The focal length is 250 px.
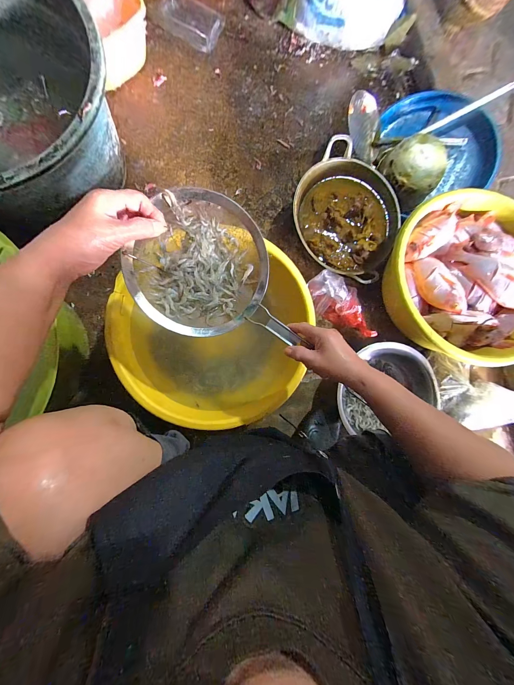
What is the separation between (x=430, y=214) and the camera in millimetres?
622

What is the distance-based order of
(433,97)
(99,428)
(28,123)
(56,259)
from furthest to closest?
(433,97), (28,123), (99,428), (56,259)

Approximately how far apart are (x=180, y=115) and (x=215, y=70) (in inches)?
7.08

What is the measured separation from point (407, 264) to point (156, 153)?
75.7cm

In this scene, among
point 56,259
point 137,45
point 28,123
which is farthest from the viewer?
point 137,45

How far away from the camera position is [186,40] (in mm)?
737

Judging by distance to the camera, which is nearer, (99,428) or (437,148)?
(99,428)

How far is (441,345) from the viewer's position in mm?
568

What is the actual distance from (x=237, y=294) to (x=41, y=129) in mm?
603

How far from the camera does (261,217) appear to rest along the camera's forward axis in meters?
0.737

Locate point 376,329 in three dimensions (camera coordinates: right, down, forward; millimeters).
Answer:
(371, -42, 774)

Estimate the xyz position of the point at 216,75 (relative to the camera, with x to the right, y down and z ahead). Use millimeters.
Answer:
(-122, -800, 744)

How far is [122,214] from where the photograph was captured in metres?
0.277

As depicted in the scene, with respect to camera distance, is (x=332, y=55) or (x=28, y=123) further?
(x=332, y=55)

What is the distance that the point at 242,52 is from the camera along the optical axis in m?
0.754

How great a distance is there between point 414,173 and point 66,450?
912 mm

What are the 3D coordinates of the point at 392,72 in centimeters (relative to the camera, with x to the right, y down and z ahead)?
(42.8, -85.4, 78.6)

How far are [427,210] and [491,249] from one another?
179 mm

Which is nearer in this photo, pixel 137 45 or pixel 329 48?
pixel 137 45

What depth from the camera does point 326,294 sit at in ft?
2.351

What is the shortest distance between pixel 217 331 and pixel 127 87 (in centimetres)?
81.9

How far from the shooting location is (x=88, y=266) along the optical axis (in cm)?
27.0

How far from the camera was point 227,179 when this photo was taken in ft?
2.405
